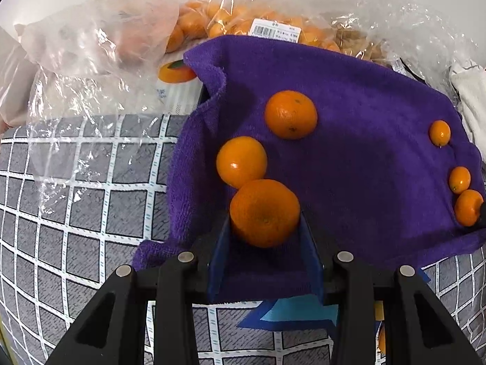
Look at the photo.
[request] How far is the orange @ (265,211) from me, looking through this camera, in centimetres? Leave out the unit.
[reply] 10.6
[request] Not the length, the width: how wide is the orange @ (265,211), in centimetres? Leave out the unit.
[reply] 3.7
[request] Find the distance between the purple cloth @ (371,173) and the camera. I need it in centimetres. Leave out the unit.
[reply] 17.1
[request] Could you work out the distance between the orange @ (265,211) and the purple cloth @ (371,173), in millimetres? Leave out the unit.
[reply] 114
